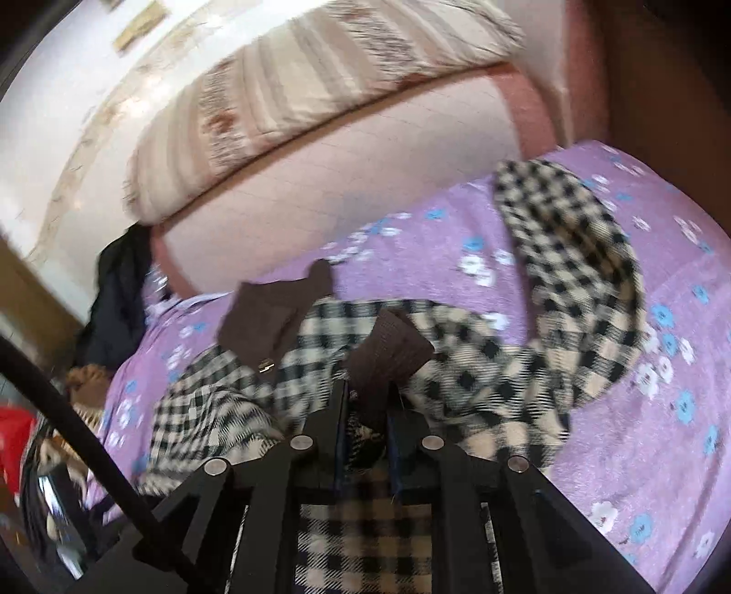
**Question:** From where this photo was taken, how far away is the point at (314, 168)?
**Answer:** 14.3 inches

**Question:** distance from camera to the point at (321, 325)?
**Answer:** 9.8 inches

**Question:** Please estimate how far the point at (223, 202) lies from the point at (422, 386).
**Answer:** 15.9 inches

